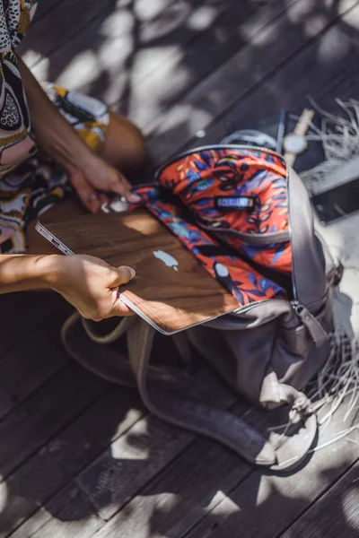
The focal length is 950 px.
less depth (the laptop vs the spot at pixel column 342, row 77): the laptop
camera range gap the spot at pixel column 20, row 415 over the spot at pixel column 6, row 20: 0.21 metres
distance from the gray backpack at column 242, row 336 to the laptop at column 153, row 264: 0.17 metres
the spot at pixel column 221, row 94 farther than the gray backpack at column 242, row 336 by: 0.25 metres
